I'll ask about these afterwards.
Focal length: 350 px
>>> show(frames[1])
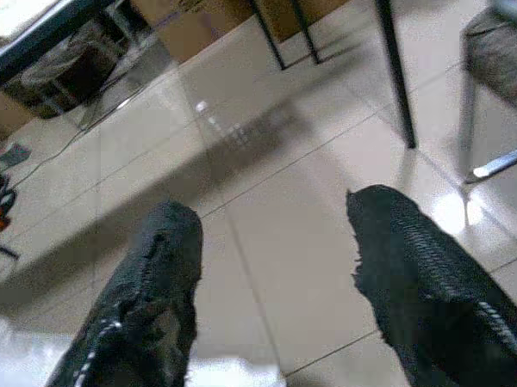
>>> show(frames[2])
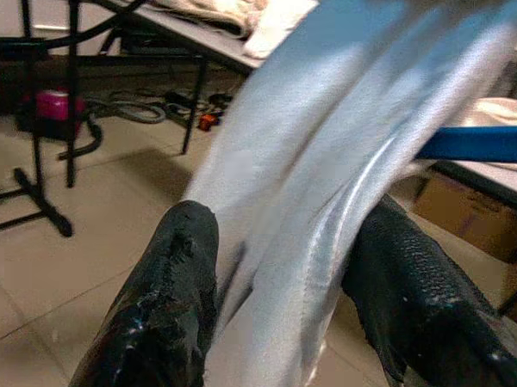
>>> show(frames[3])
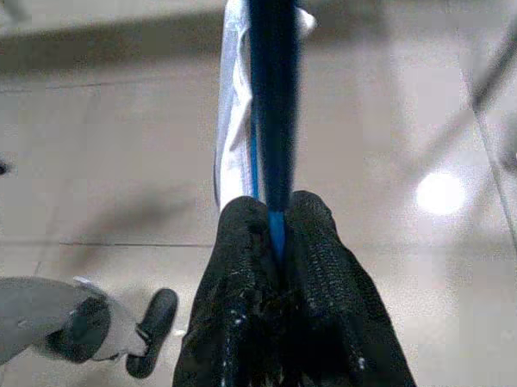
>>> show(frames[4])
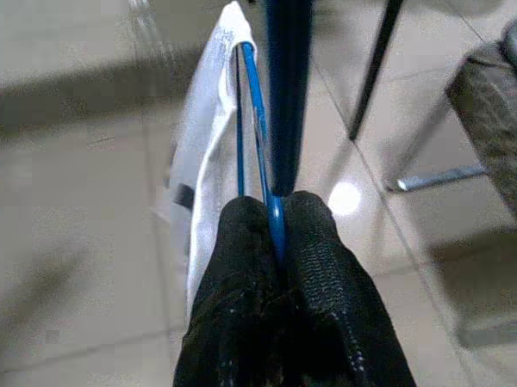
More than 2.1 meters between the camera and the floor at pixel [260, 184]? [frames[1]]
No
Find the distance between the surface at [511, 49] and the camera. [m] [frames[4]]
0.492 meters
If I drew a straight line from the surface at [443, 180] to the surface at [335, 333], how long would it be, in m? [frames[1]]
0.438 meters
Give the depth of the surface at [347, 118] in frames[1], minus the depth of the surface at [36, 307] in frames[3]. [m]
0.695 meters
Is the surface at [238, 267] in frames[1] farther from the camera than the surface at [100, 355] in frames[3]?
Yes
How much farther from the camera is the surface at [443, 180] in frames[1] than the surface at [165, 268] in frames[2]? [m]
0.762 meters
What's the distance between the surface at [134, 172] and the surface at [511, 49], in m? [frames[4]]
0.793 meters
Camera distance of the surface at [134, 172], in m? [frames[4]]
0.882 meters
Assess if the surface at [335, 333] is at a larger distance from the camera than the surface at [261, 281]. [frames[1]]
No
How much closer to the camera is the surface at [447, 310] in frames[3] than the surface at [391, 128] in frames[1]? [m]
0.269 meters
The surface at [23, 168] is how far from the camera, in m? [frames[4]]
0.883 meters
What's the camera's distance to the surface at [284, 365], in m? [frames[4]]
0.068 meters
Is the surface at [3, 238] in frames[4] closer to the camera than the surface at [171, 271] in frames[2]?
No
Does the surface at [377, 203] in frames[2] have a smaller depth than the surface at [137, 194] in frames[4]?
Yes
